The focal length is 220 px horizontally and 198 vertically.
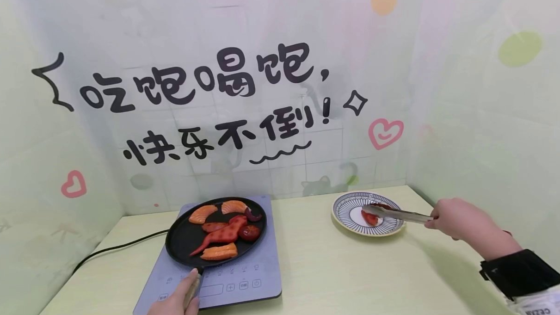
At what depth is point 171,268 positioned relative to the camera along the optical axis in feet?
1.631

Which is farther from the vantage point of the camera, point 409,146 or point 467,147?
point 409,146

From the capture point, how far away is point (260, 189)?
752mm

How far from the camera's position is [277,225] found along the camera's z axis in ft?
2.194

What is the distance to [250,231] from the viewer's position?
0.540 meters

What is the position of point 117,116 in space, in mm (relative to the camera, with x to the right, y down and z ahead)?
(-450, -125, 616)

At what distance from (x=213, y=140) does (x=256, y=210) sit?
10.03 inches

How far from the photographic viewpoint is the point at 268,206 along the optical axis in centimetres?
67.5

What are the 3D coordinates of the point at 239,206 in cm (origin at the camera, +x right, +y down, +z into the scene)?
(-11.8, 15.8, 64.8)

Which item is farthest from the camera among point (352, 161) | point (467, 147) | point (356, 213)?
point (352, 161)

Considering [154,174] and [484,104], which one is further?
[154,174]

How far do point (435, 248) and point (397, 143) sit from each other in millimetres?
343

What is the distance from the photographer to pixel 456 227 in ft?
1.299

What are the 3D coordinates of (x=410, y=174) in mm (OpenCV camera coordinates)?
(445, 62, 748)

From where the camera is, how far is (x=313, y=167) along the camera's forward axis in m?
0.730

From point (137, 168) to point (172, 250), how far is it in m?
0.323

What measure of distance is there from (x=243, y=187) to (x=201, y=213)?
0.534 feet

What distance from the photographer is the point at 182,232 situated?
594 mm

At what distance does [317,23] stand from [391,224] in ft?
2.010

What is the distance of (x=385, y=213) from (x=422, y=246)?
0.374ft

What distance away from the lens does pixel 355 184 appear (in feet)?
2.543

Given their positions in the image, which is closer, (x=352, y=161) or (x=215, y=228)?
(x=215, y=228)

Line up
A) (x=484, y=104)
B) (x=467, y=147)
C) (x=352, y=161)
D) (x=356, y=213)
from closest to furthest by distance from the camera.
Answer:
1. (x=484, y=104)
2. (x=467, y=147)
3. (x=356, y=213)
4. (x=352, y=161)
